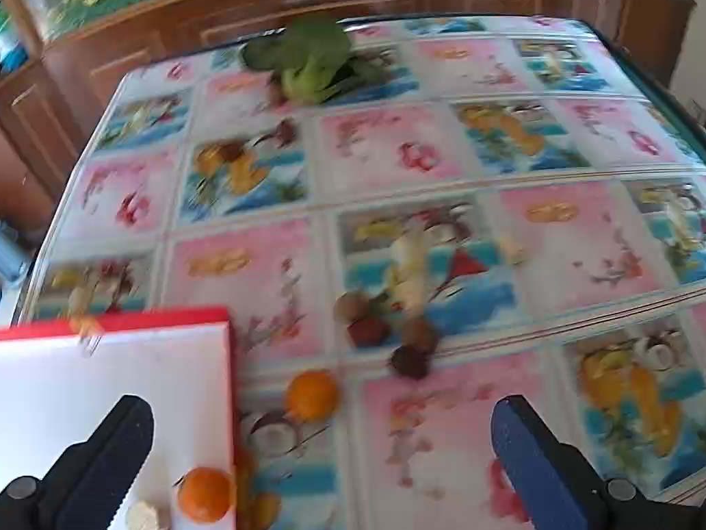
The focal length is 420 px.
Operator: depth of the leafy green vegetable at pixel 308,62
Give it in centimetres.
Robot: 41.1 cm.
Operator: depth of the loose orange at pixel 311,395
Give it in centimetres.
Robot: 24.2 cm.
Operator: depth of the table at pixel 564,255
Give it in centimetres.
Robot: 29.7 cm.
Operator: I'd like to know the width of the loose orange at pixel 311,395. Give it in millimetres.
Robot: 33 mm.
